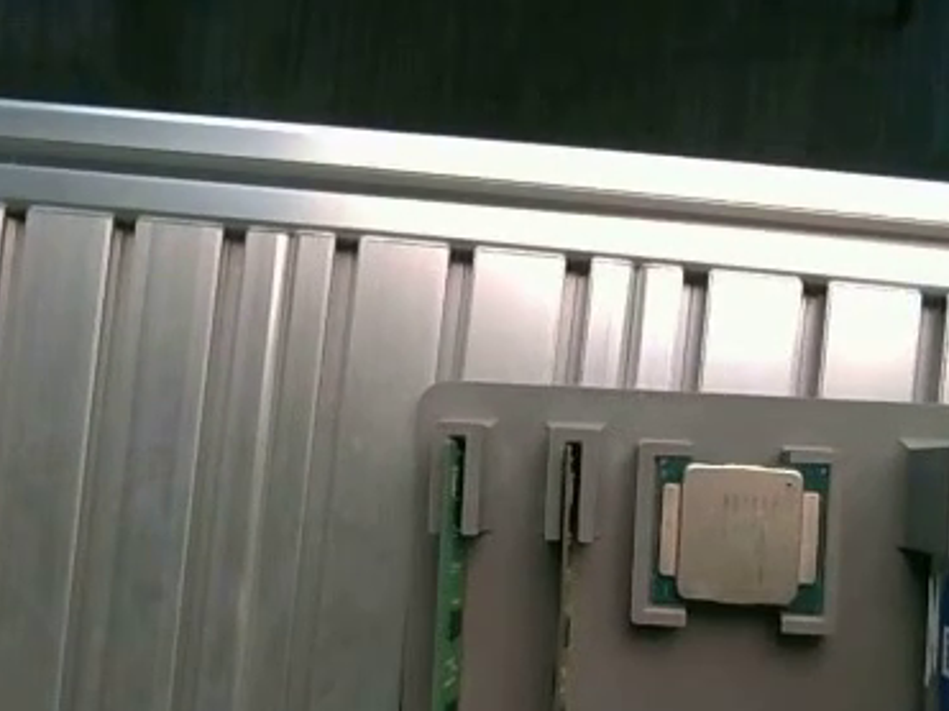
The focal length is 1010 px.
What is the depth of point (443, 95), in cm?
120.0
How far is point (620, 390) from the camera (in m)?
0.334
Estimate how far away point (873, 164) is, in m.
1.189
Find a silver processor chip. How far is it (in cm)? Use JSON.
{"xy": [737, 507], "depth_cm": 31.6}
